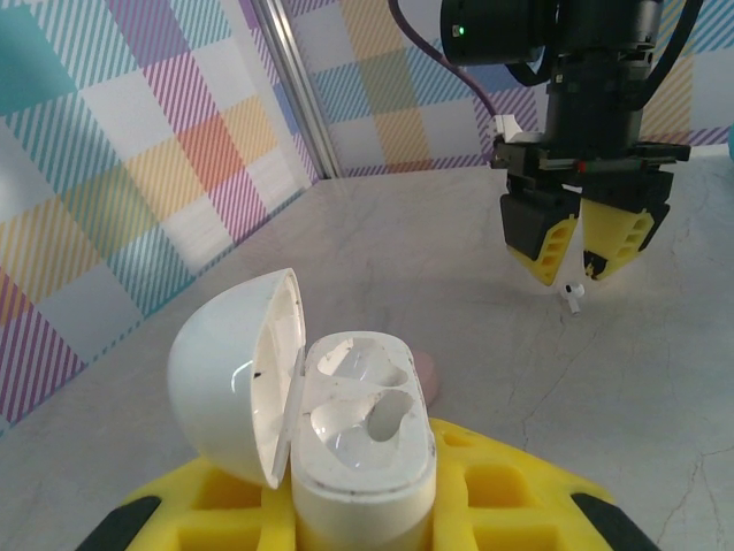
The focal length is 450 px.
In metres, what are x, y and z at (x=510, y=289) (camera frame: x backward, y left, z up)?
(-0.383, -0.121, -0.012)

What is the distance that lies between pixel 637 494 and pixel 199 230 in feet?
1.938

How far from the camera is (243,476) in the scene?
0.060 m

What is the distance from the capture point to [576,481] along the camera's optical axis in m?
0.064

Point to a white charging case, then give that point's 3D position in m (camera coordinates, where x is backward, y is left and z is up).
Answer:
(365, 443), at (-0.064, 0.000, -0.024)

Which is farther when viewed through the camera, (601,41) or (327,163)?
(327,163)

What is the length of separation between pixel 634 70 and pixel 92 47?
0.562 m

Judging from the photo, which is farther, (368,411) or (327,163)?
(327,163)

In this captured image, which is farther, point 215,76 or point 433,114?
point 433,114

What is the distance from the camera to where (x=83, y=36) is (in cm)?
51.2

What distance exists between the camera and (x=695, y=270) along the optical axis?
0.333 meters

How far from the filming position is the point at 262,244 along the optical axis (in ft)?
2.083

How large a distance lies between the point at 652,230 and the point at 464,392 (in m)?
0.167

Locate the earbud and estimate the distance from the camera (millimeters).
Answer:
[571, 296], 341 millimeters

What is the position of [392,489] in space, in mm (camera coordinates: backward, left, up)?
(-54, -3, -26)

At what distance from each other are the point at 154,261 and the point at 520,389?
0.491m

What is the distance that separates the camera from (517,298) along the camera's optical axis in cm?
36.9

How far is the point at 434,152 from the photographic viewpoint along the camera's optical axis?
2.446ft

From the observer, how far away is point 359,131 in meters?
0.793
